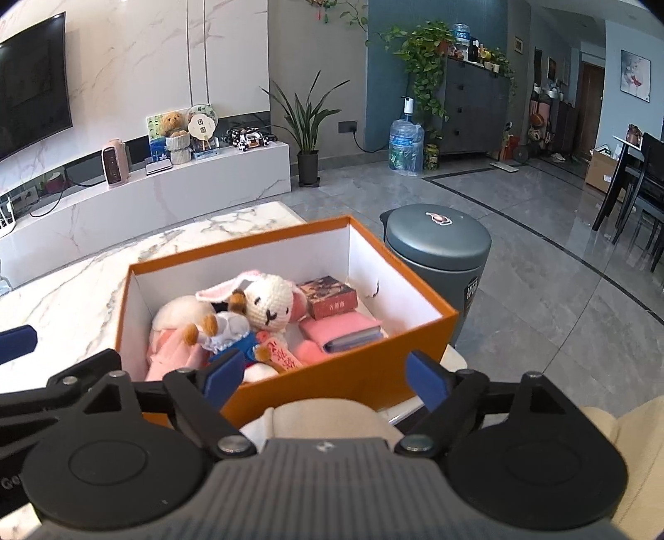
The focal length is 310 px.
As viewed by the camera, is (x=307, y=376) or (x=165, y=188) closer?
(x=307, y=376)

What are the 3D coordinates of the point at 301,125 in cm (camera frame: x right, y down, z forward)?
(-15.7, -94.3, 173.5)

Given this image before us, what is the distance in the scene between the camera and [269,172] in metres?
1.711

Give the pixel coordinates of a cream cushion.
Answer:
[332,420]

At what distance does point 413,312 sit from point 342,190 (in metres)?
1.671

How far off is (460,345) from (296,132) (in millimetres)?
1492

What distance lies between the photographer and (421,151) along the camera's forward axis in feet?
6.922

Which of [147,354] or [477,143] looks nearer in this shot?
[147,354]

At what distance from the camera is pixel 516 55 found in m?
2.575

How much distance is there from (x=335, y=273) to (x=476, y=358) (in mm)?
637

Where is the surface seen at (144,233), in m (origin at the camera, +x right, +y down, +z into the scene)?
(-0.986, -0.254, 1.461)

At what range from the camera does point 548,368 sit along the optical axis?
0.780 m

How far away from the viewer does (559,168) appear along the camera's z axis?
9.825ft

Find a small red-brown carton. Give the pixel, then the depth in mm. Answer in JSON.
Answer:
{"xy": [332, 297], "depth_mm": 366}

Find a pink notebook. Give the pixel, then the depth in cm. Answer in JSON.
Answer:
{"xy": [344, 328], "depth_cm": 31.9}

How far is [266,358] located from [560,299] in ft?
4.263

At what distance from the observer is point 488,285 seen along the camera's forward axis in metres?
1.120

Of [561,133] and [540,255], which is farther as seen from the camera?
[561,133]

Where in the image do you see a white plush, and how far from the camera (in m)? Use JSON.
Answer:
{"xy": [179, 312], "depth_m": 0.318}

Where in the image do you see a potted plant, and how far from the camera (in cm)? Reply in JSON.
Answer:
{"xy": [309, 125], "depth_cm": 173.5}

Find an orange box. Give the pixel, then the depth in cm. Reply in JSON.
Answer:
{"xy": [332, 374], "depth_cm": 22.4}

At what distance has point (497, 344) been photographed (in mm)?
880

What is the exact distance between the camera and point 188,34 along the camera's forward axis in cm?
119.5
